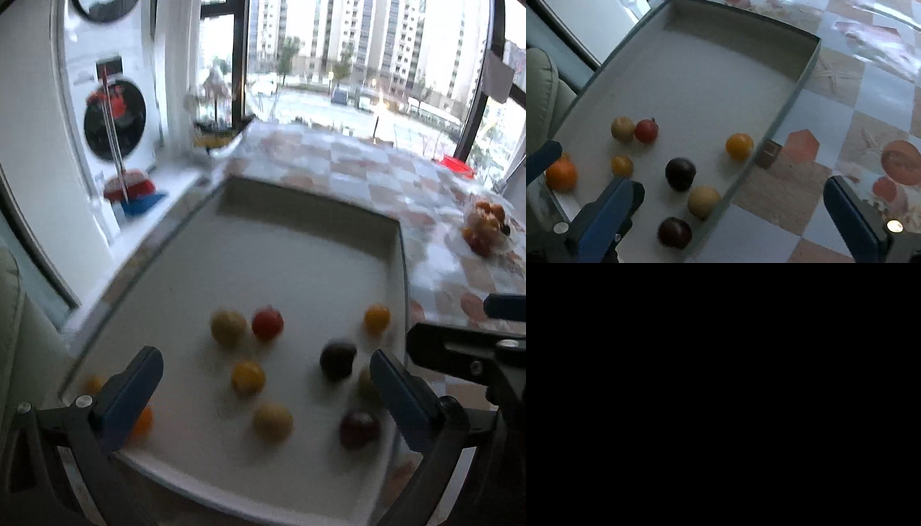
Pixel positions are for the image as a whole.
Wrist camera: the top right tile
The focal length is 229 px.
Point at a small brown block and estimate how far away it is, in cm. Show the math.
Position in the image: (769, 153)
Edges: (760, 167), (774, 141)
Size in the image = √((774 − 760)² + (167 − 141)²) = 30 px
True size ≈ 2.6 cm
Depth = focal length × true size / size in the image = 229 × 2.6 / 30 = 19.8 cm
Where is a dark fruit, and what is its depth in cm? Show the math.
Position in the image: (680, 174)
Edges: (665, 169), (694, 179)
Size in the image = √((694 − 665)² + (179 − 169)²) = 31 px
True size ≈ 2.6 cm
Depth = focal length × true size / size in the image = 229 × 2.6 / 31 = 19.2 cm
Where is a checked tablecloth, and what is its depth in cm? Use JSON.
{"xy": [862, 120], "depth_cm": 19.1}
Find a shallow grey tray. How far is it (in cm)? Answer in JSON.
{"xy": [718, 68], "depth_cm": 24.6}
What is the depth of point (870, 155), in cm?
17.6
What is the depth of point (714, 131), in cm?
21.5
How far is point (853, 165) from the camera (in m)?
0.176
